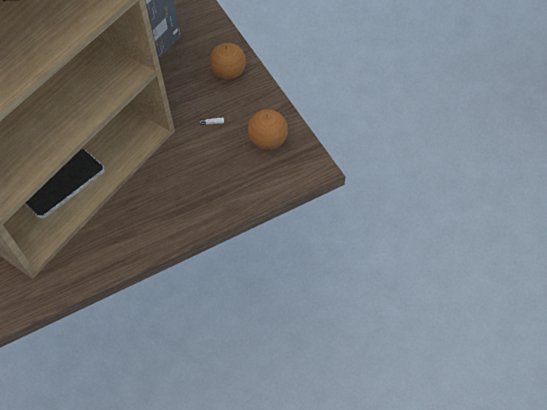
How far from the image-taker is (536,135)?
7.911 ft

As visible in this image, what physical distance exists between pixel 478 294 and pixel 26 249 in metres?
1.432

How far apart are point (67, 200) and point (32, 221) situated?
0.221ft

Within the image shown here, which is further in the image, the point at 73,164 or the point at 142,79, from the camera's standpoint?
the point at 73,164

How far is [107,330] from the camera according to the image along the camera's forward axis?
2049mm

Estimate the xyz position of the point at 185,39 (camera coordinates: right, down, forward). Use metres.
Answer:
(-0.184, -0.343, 1.402)

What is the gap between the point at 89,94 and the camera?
109.9 centimetres

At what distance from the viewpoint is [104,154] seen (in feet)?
4.050

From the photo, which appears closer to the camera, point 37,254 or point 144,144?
point 37,254

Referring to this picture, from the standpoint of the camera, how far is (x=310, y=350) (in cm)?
200.3

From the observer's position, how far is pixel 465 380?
194.6 centimetres

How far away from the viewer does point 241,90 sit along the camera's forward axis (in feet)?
4.344

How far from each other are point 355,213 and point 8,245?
1408mm

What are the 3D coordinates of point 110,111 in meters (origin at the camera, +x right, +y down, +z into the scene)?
(-0.260, -0.150, 1.079)

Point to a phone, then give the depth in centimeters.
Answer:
[65,184], 119.1 centimeters

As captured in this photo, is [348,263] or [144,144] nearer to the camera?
[144,144]

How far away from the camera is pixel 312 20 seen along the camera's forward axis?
2.747 m

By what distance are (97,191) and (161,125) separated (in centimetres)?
17.7
